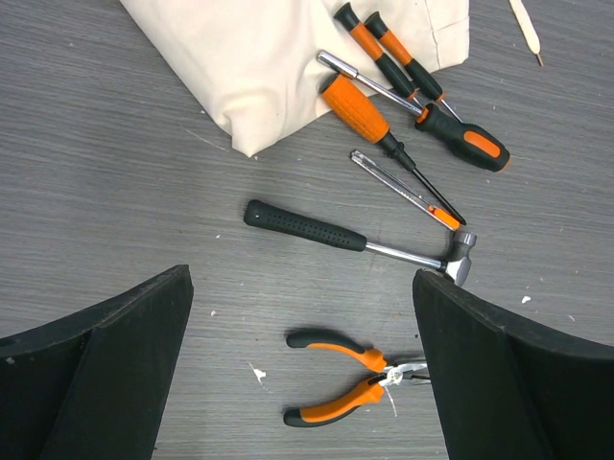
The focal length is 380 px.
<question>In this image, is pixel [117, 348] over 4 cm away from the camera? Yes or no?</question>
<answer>Yes.</answer>
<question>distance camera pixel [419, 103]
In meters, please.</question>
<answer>The depth of pixel [419, 103] is 0.334 m.</answer>
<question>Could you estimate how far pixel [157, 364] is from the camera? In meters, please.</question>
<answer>Looking through the camera, pixel [157, 364] is about 0.115 m away.</answer>
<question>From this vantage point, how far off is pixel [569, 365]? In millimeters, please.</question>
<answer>The estimated depth of pixel [569, 365] from the camera is 62 mm.</answer>
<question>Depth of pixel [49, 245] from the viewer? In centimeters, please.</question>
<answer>The z-distance from the camera to pixel [49, 245] is 28.7 cm.</answer>
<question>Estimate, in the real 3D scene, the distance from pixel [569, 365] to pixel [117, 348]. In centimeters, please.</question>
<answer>The distance from pixel [569, 365] to pixel [117, 348] is 9.4 cm.</answer>
